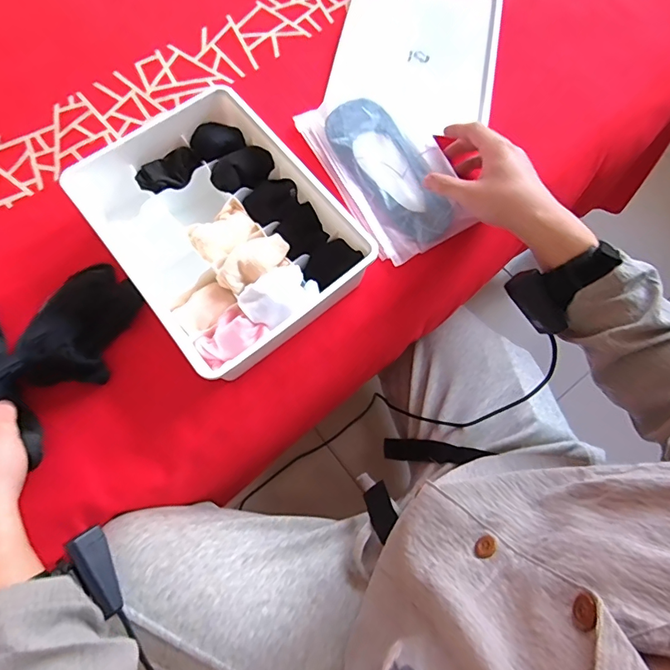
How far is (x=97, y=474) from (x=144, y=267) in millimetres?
232

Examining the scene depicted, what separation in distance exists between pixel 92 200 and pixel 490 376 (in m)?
0.557

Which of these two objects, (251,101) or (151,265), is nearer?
(151,265)

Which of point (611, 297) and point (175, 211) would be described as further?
point (175, 211)

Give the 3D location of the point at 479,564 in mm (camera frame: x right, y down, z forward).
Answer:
(97, 155, 297)

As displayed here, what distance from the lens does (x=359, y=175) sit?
533 mm

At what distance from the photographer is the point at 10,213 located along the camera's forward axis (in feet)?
1.791

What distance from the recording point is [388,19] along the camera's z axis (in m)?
0.635

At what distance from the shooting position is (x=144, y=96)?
1.977 ft

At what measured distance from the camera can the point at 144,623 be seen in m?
0.394

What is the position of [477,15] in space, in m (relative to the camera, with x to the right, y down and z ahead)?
(0.197, -0.441, 0.610)

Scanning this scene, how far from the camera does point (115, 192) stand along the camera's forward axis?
50.6cm

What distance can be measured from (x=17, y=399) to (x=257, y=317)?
0.259 meters

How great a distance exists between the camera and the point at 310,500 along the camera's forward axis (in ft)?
4.029

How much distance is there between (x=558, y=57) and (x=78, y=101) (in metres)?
0.658

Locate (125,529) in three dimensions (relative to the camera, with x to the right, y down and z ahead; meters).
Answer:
(-0.204, 0.190, 0.430)

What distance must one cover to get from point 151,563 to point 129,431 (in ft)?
0.422

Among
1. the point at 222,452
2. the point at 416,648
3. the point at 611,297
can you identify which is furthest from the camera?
the point at 222,452

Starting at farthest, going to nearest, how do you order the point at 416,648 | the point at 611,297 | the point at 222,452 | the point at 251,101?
the point at 251,101 > the point at 222,452 > the point at 611,297 > the point at 416,648

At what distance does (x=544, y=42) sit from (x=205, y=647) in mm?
821

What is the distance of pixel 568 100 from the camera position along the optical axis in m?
0.611

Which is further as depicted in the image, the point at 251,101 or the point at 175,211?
the point at 251,101

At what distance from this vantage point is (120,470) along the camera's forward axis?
44.9 centimetres
